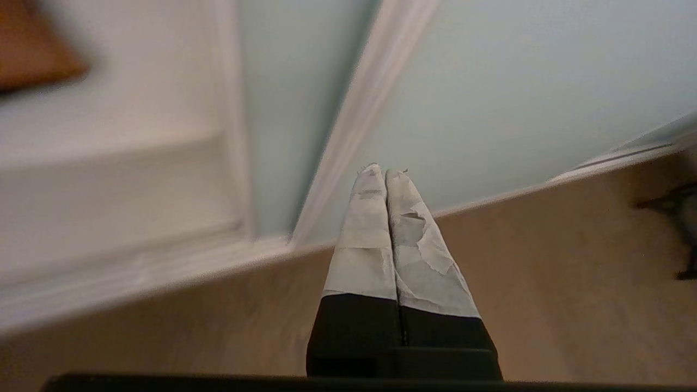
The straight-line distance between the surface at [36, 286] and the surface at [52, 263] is 5.8 cm.
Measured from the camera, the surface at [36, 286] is 74.4 cm away.
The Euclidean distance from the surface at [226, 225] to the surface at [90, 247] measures 29.9 cm.
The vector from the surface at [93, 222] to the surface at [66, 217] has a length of 5.8 cm.
